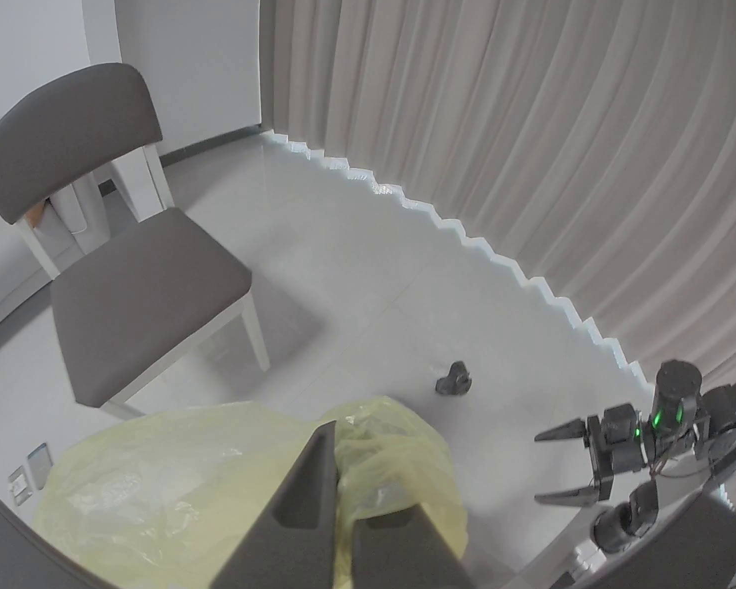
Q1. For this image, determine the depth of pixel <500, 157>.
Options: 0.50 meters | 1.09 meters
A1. 1.09 meters

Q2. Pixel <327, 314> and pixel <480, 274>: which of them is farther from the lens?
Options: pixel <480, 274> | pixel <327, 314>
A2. pixel <480, 274>

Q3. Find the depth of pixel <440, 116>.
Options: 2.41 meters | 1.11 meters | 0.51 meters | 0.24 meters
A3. 1.11 meters

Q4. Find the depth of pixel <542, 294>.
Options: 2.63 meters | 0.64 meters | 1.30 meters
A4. 1.30 meters

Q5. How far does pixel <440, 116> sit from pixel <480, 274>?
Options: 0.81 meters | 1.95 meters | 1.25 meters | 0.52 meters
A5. 0.81 meters

